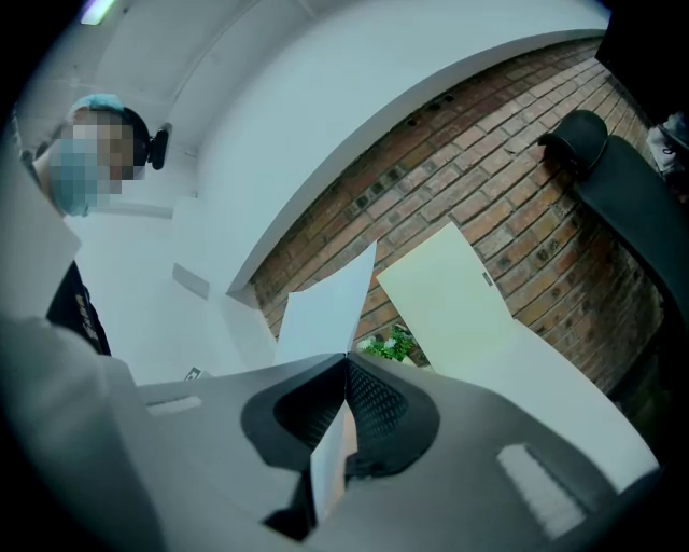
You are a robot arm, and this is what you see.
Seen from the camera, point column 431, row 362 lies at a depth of 0.375 m.
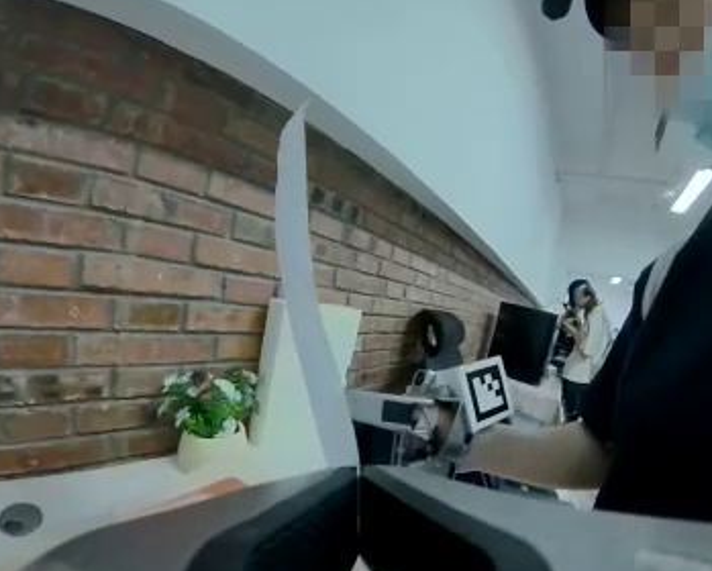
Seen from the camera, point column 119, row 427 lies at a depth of 0.403 m.
